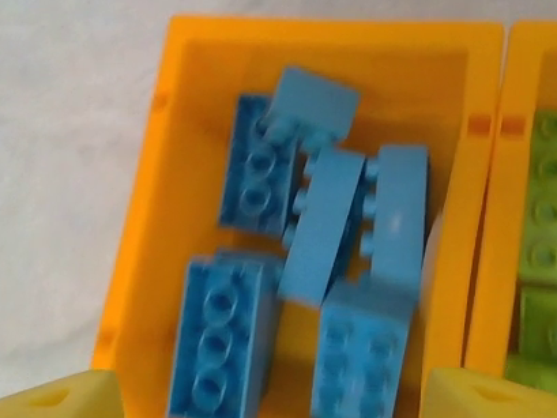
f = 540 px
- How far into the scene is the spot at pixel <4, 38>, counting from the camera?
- 33.0 centimetres
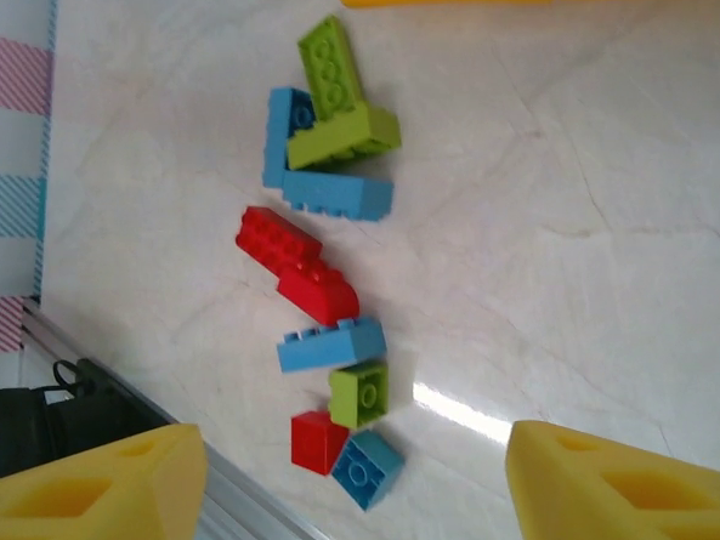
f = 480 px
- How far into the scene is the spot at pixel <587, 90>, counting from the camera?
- 22.1 centimetres
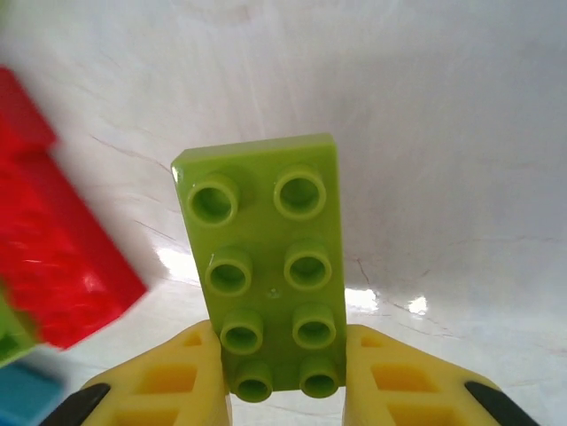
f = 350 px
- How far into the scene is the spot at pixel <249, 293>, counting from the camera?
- 7.8 centimetres
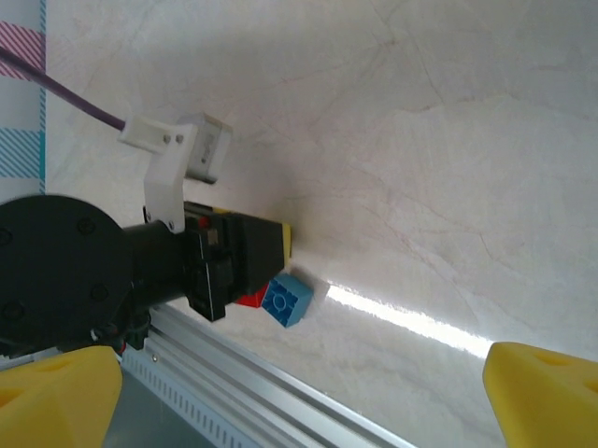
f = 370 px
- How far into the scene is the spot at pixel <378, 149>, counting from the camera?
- 26.6 centimetres
